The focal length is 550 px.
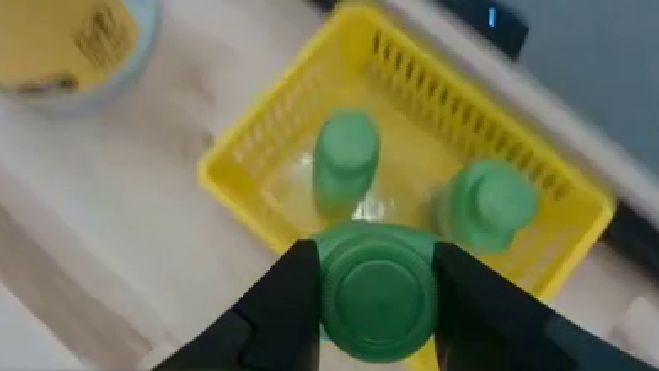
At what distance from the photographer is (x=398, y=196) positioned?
0.293 m

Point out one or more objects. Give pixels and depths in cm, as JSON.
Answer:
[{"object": "green bottle", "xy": [376, 294], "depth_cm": 9.3}]

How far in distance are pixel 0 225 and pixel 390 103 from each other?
220mm

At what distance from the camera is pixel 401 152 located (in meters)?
0.297

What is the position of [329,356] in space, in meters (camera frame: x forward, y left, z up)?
(0.280, 0.000, -0.087)

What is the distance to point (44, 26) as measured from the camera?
0.226 meters

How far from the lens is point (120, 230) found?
0.291 metres

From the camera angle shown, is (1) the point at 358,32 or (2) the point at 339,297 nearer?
(2) the point at 339,297

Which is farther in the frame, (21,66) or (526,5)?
(526,5)

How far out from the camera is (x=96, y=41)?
256 mm

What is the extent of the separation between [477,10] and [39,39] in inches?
22.72

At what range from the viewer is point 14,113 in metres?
0.300

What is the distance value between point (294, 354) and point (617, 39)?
4.435 feet

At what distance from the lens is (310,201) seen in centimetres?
29.1

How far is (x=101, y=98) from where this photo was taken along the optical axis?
0.297 m

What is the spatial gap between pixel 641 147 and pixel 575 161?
1032 millimetres

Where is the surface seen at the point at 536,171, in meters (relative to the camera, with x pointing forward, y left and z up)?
(0.260, -0.098, 0.007)

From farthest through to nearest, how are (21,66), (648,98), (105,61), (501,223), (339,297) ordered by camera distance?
1. (648,98)
2. (105,61)
3. (21,66)
4. (501,223)
5. (339,297)
